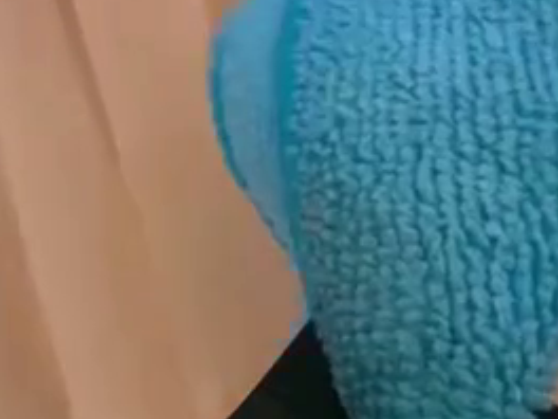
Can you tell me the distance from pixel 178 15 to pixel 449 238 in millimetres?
151

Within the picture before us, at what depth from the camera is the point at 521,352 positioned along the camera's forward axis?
70mm

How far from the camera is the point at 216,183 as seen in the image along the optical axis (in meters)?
0.20

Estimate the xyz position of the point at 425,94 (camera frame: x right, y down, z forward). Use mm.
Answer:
(18, -14, 80)

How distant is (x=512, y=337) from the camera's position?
0.230 ft

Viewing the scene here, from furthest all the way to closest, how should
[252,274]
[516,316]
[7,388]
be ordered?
[7,388]
[252,274]
[516,316]

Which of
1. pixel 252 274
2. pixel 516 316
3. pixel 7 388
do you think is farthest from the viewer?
pixel 7 388

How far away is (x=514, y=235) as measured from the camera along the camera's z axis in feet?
0.24

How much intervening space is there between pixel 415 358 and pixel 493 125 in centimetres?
2.8

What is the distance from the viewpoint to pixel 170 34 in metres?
0.20

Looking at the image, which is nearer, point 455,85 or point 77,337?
point 455,85

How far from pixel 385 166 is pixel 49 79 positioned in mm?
179

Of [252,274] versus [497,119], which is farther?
[252,274]

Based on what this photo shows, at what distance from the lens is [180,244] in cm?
20.3

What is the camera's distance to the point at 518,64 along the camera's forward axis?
8.0 cm

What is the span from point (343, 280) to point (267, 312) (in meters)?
0.12

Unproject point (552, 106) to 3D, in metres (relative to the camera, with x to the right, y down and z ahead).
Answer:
(0.032, -0.012, 0.078)

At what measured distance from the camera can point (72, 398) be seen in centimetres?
22.4

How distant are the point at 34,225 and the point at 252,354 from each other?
0.09 metres

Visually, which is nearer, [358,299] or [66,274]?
[358,299]

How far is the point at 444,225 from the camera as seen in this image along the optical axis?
0.242ft

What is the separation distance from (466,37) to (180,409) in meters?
0.15

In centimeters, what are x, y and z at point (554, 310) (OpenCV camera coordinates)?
(3.0, 1.1, 7.1)
